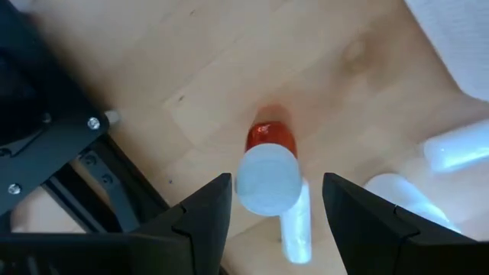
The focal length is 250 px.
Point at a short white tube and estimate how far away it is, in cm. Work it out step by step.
Location: (296, 228)
Edges: (280, 224), (310, 222)
Apparent size = √((310 − 280)² + (224 − 222)²) = 30 px
True size ≈ 2.7 cm
Depth = focal length × true size / apparent size = 250 × 2.7 / 30 = 22.5 cm
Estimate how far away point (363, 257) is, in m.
0.072
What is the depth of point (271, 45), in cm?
18.7
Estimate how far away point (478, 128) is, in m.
0.177
